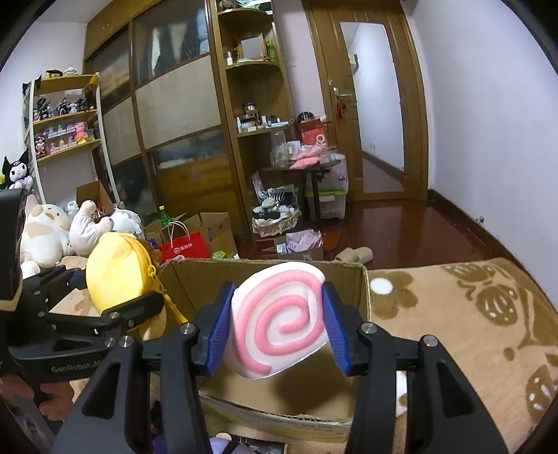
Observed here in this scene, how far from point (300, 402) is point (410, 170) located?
196.4 cm

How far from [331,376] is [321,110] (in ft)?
5.748

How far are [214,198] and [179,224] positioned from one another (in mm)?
518

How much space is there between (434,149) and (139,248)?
2.109 meters

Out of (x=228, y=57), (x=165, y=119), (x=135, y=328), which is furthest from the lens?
(x=165, y=119)

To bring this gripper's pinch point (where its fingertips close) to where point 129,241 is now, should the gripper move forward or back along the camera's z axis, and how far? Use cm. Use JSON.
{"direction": "forward", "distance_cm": 2.0}

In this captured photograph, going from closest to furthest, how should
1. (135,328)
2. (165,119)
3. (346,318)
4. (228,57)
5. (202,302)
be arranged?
(346,318) → (135,328) → (202,302) → (228,57) → (165,119)

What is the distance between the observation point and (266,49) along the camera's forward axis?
102.8cm

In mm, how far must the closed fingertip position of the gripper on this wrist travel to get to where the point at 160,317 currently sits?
98

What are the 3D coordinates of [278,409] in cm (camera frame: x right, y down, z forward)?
(0.0, 18.2, 16.5)

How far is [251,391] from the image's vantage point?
0.188 metres

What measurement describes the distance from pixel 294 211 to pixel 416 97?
58.71 inches

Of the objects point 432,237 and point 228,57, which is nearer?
point 228,57

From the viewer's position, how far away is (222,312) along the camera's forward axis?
85mm

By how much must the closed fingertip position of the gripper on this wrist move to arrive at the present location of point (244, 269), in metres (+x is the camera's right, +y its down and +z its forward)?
(-0.038, 0.004, 0.101)

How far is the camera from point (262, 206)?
4.217 ft

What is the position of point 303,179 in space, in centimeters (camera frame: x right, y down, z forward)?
(18.2, -36.9, 147.7)

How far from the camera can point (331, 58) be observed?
1.286 metres

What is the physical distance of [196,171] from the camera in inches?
53.83

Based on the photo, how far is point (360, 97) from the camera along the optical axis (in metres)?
1.448

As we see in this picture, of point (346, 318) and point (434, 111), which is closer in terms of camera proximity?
point (346, 318)

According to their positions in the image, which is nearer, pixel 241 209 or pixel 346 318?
pixel 346 318

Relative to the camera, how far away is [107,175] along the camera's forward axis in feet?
4.554

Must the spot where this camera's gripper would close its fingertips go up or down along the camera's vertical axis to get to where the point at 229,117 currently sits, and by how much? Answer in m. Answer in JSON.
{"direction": "up", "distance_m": 0.689}

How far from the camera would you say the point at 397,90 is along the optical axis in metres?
1.315

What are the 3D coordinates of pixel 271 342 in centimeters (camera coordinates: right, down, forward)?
(-0.3, 5.4, 9.6)

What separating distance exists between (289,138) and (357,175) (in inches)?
28.90
